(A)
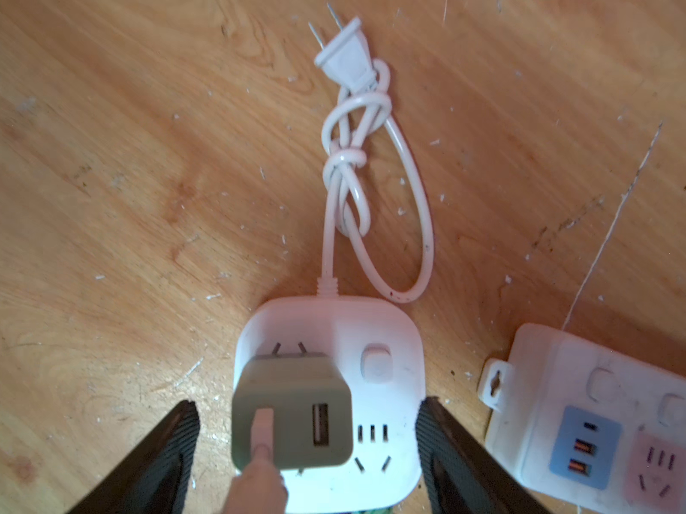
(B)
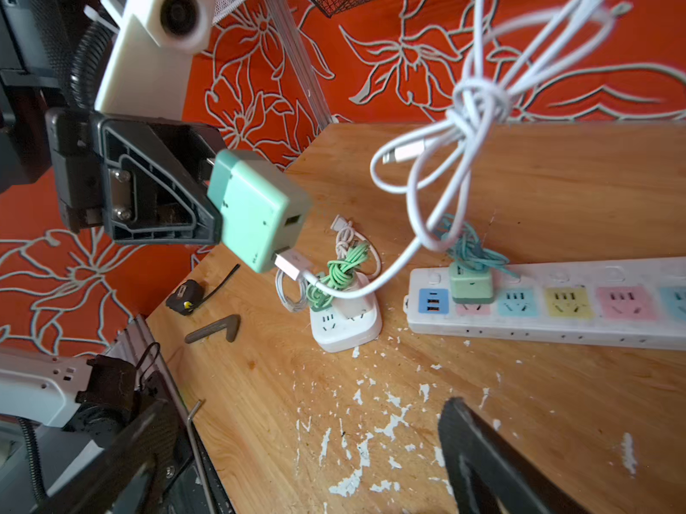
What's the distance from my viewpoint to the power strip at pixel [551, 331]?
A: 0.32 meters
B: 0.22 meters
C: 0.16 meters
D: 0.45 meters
A
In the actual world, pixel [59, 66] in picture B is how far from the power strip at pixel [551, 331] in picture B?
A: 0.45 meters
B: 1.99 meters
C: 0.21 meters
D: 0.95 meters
A
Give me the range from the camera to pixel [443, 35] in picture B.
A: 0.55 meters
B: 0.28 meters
A
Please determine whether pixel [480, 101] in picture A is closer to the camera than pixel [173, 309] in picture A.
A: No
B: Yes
A
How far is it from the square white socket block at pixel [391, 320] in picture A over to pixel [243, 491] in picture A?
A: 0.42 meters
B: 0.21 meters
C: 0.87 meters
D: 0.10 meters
D
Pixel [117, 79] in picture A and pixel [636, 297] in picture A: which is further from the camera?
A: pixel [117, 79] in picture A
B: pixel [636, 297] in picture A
B
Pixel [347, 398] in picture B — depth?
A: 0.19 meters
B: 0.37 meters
B
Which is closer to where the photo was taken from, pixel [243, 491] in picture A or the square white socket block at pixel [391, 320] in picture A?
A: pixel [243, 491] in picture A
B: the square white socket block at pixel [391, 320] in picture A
A
